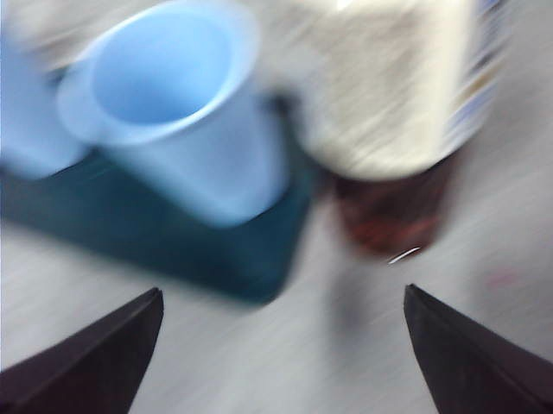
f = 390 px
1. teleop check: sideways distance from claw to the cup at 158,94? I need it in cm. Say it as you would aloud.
seven centimetres left
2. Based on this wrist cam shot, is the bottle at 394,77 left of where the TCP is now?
no
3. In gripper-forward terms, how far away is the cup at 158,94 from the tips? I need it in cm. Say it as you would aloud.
twelve centimetres
